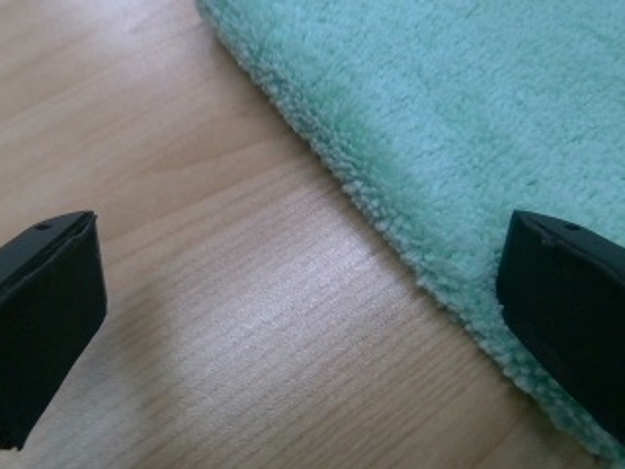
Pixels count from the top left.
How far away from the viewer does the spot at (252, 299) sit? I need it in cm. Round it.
I'd say 10 centimetres.

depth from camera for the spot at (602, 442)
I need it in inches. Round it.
About 3 inches from the camera.

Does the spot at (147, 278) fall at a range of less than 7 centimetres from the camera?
no

